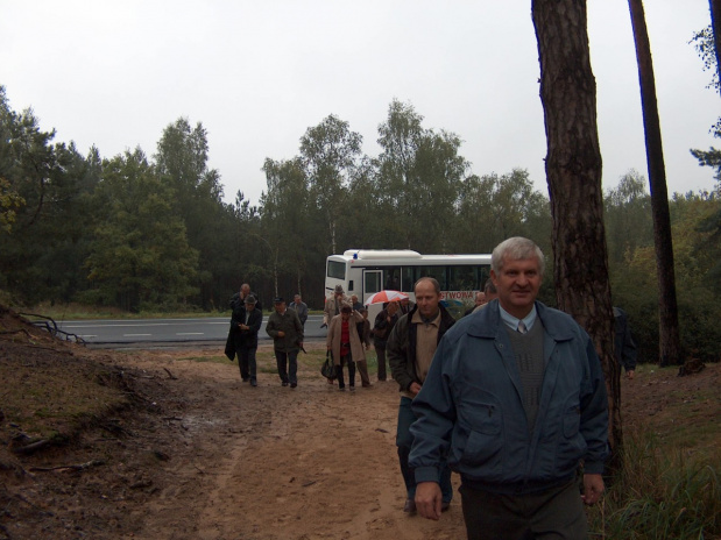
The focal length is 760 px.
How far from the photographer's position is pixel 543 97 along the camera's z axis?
5.97 m

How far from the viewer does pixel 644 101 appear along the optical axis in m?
13.6

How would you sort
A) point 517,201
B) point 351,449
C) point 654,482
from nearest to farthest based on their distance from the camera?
point 654,482 < point 351,449 < point 517,201

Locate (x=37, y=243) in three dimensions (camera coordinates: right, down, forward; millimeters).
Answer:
(-19730, -1602, 46360)

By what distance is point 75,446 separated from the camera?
24.0 ft

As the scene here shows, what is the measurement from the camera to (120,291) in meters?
53.0

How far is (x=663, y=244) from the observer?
44.3ft

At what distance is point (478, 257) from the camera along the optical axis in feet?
94.5

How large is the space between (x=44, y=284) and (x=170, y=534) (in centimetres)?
5116

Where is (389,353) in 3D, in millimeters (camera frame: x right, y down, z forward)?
(235, 674, 6133)

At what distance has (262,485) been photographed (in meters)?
7.44

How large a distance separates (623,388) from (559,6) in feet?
26.0

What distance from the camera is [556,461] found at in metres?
2.89

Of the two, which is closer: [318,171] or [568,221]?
[568,221]

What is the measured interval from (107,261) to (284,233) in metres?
12.5

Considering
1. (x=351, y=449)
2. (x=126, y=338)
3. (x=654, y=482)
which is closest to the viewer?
(x=654, y=482)

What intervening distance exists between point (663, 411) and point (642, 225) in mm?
74836

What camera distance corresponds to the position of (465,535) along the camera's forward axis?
5.54 metres

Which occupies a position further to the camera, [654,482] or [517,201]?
[517,201]

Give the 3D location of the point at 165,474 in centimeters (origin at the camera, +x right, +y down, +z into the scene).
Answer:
(-197, 208, 770)

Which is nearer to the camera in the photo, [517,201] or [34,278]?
[34,278]

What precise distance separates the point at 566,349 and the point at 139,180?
53078 millimetres

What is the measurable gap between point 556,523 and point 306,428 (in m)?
7.71
